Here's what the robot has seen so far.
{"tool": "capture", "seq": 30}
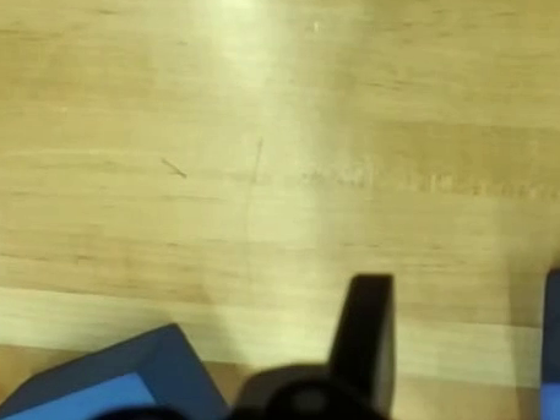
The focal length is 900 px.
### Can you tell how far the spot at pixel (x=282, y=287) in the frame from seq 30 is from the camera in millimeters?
About 359 mm.

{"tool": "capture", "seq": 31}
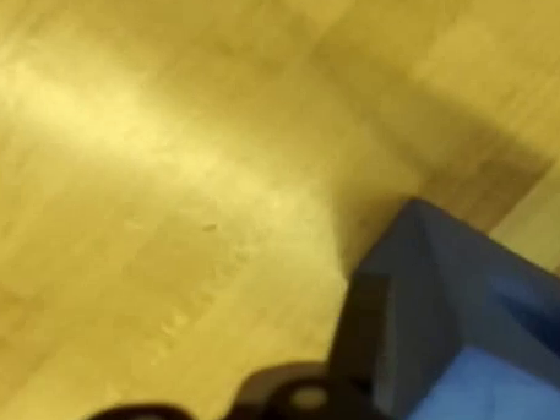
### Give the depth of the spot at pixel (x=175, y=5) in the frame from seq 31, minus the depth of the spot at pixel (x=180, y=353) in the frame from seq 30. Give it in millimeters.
-136 mm.

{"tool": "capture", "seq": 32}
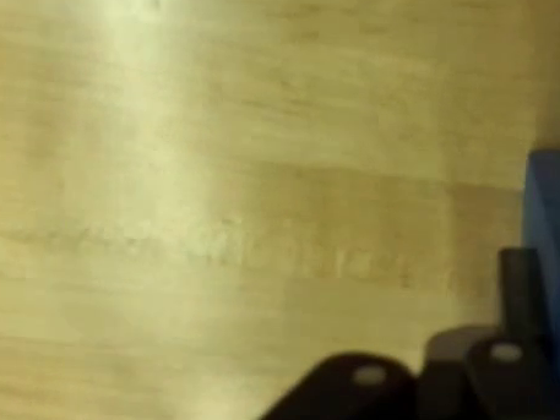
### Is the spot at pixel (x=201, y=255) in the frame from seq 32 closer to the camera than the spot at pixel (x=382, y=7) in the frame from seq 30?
Yes.

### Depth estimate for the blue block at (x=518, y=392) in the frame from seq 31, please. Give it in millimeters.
About 205 mm.

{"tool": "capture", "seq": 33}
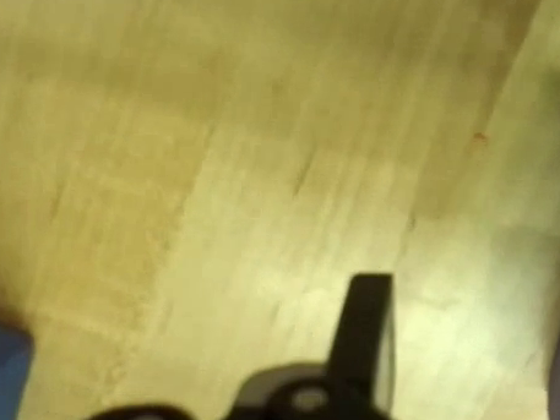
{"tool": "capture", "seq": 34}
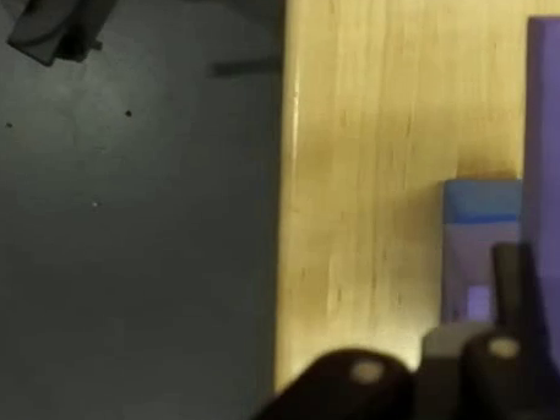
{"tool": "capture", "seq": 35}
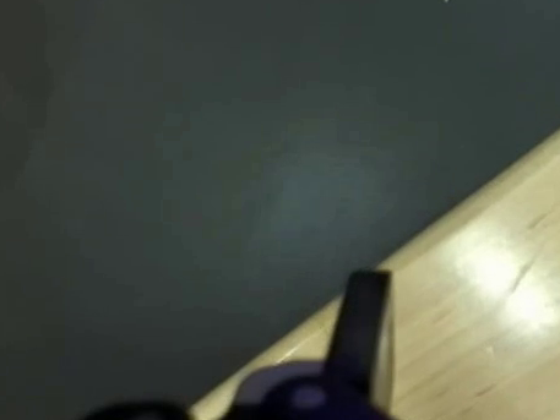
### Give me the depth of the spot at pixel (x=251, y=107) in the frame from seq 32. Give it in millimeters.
About 203 mm.

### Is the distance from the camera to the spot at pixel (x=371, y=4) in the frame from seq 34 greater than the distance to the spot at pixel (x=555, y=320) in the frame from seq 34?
Yes.

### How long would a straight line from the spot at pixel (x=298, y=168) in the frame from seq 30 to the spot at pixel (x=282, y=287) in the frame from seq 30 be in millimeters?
About 51 mm.

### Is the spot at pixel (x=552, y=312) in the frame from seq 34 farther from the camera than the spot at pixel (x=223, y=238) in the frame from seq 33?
No.

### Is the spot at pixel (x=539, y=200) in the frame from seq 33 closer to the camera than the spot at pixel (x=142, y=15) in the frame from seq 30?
Yes.

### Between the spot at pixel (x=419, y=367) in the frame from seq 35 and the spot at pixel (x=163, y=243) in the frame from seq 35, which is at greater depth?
The spot at pixel (x=163, y=243) in the frame from seq 35.

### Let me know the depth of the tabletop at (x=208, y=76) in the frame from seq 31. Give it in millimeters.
About 248 mm.

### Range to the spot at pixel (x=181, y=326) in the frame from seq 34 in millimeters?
About 1458 mm.

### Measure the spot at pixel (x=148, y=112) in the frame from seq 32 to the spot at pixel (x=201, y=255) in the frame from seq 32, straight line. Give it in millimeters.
About 35 mm.

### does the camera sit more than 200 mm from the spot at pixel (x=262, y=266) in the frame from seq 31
Yes.

